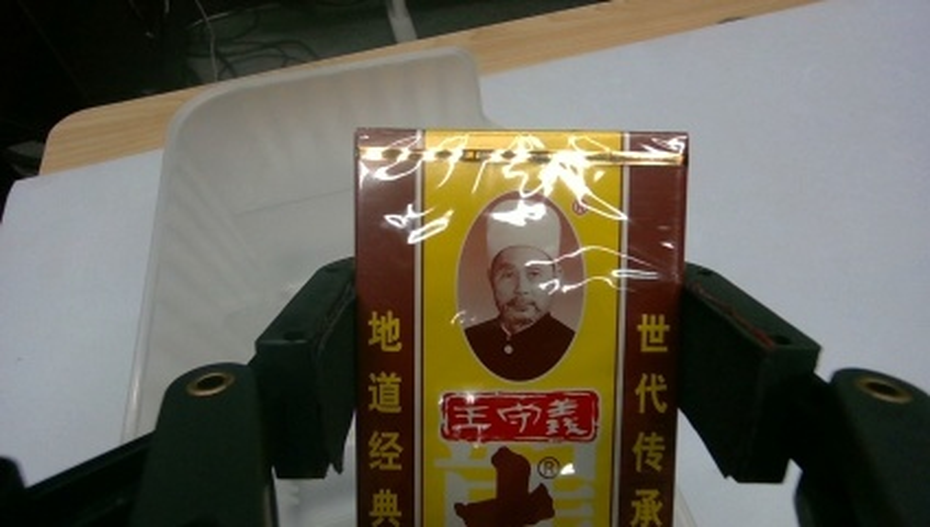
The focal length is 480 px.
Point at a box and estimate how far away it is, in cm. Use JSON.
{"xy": [520, 225], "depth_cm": 7.7}
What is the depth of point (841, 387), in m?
0.061
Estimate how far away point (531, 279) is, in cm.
7.6
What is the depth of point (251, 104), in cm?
20.0
